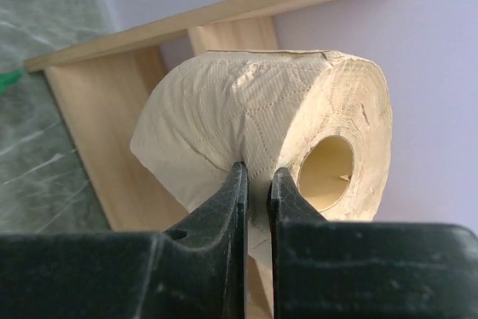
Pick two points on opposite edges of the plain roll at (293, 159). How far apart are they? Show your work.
Actual size ≈ 14.7 cm
Opposite edges: (139, 159), (389, 159)
Size in pixels = 389 − 139 = 250 px
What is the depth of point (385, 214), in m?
0.56
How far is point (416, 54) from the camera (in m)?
0.45
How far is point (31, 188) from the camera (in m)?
0.42
